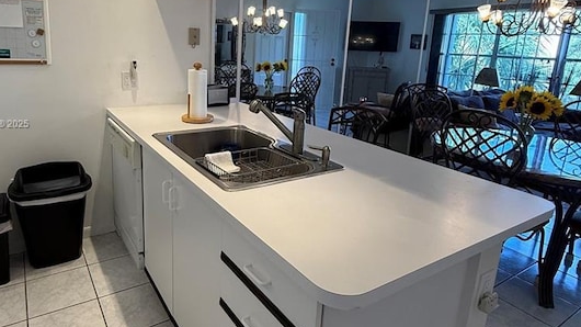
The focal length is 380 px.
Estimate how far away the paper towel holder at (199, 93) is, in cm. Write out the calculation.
Edges: (194, 62), (201, 123)
Physical size ≈ 37.4 cm
Size in pixels = sqrt((201 - 194)^2 + (123 - 62)^2) = 61 px
Distance from the camera = focal length * physical size / size in pixels = 380 * 37.4 / 61 = 233.0 cm
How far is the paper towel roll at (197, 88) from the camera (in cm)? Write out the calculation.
Edges: (198, 62), (197, 121)
Physical size ≈ 35.6 cm
Size in pixels = sqrt((198 - 197)^2 + (121 - 62)^2) = 59 px
Distance from the camera = focal length * physical size / size in pixels = 380 * 35.6 / 59 = 229.3 cm
